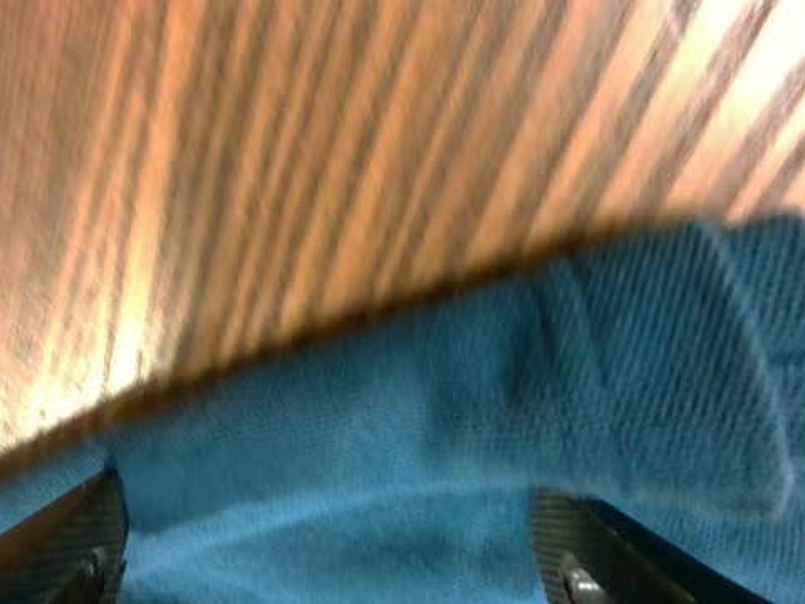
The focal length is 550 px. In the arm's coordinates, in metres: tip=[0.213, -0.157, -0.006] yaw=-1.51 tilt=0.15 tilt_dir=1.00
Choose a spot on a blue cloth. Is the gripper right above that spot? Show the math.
Blue cloth: at (644, 378)
Spot straight below the gripper: (341, 488)
Error right in the picture ≈ 0.047 m
Error up in the picture ≈ 0.026 m
Picture right, in the arm's axes = (cos(yaw), sin(yaw)) = (cos(-1.51), sin(-1.51)) = (0.061, -0.998)
Picture up, in the arm's axes = (-sin(yaw), cos(yaw)) = (0.998, 0.061)
Move = error right × picture right + error up × picture up = 0.047 × (0.061, -0.998) + 0.026 × (0.998, 0.061) = (0.029, -0.045) m
New position = tip + move = (0.213, -0.157) + (0.029, -0.045) = (0.242, -0.202) m
Length of the move = √(0.029² + (-0.045)²) = 0.054 m
Lined up (within 0.02 m)? 0.054 ≥ 0.02, so no
